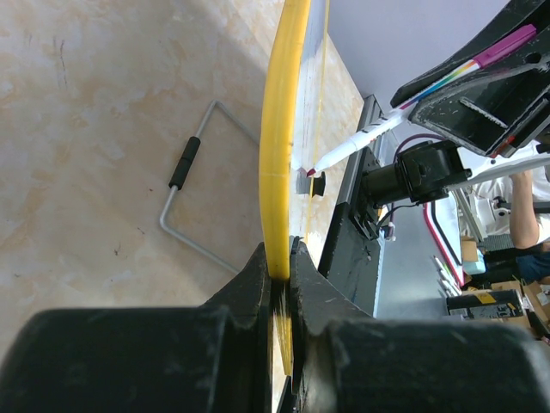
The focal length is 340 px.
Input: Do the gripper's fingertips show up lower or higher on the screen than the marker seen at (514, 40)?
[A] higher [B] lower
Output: [B]
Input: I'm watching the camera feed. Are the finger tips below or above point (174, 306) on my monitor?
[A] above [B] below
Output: [A]
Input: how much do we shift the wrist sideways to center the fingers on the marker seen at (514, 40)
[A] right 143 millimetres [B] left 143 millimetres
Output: [A]
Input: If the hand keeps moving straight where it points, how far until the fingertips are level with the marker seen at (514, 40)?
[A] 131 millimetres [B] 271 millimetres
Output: [A]
